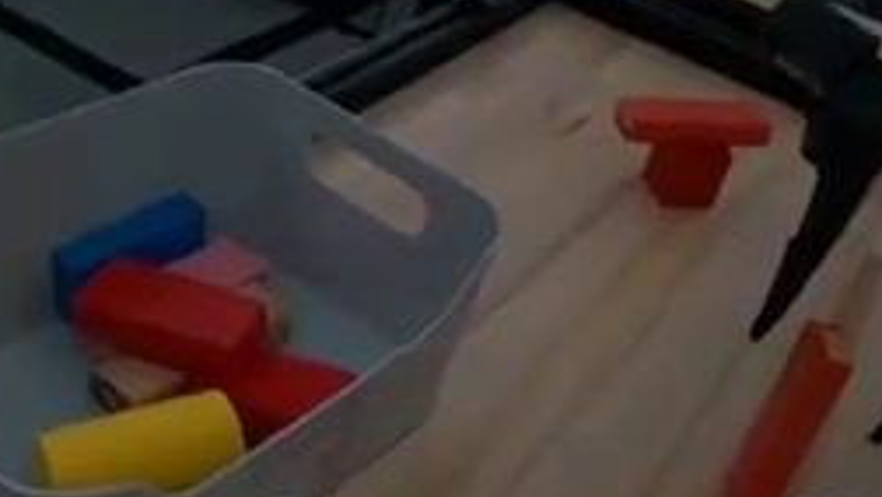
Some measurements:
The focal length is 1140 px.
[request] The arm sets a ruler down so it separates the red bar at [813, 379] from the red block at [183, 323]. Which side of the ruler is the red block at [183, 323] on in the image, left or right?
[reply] Left
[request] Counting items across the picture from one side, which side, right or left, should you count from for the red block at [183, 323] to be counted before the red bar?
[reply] Left
